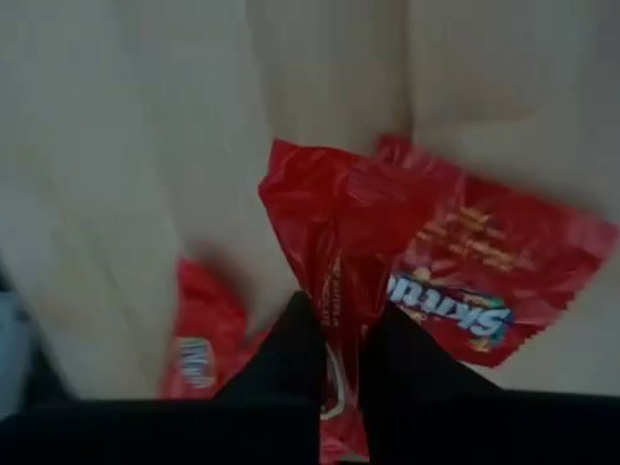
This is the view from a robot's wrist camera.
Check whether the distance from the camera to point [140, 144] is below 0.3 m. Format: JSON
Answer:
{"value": true}
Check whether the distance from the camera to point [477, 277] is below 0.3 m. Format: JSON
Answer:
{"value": true}
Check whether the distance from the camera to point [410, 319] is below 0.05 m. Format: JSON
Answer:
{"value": false}
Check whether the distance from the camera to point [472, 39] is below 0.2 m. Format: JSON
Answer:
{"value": true}
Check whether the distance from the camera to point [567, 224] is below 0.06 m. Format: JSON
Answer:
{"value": false}
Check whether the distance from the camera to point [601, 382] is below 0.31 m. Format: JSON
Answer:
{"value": true}
